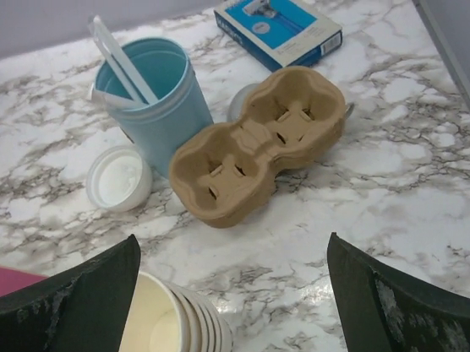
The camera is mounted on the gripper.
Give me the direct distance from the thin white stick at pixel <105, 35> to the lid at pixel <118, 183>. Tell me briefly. I'd say 18.8 cm.
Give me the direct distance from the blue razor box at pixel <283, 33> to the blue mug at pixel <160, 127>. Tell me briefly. I'd say 28.0 cm.
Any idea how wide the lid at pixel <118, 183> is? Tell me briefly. Best guess: 9.4 cm.
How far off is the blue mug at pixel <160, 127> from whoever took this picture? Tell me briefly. It's roughly 36.2 cm from the lens.
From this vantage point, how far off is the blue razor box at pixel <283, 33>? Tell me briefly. The depth is 51.2 cm.
